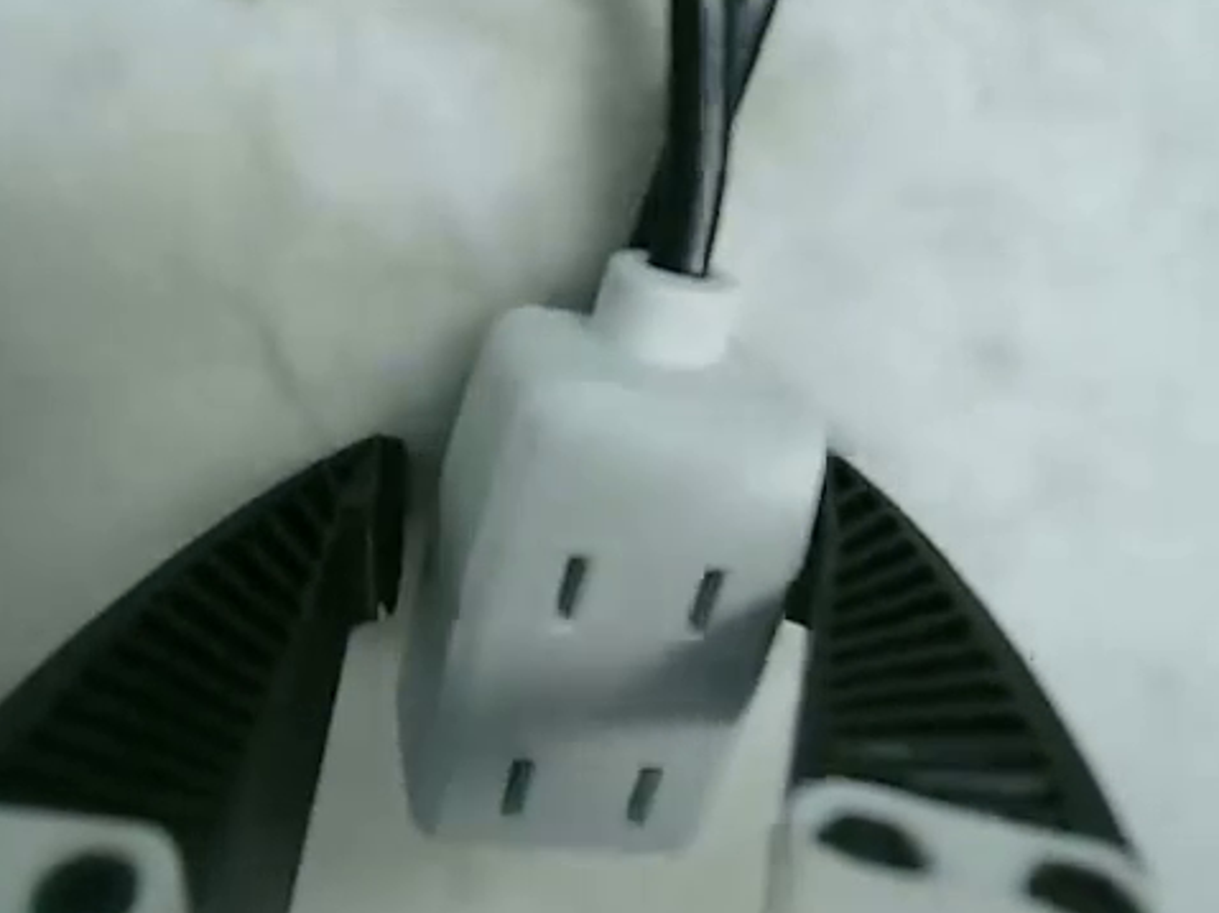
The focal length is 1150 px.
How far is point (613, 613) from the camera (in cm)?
11.4
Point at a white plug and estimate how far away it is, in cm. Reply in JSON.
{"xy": [631, 475], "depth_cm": 10.8}
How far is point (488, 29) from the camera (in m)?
0.115
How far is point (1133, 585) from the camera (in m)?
0.150
